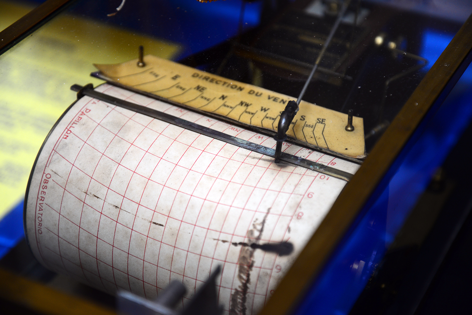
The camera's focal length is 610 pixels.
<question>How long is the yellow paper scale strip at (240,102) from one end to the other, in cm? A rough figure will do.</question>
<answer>16</answer>
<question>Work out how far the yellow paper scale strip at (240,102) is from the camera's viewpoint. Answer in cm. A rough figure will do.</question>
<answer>36</answer>
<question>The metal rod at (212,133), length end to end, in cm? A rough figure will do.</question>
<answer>17</answer>
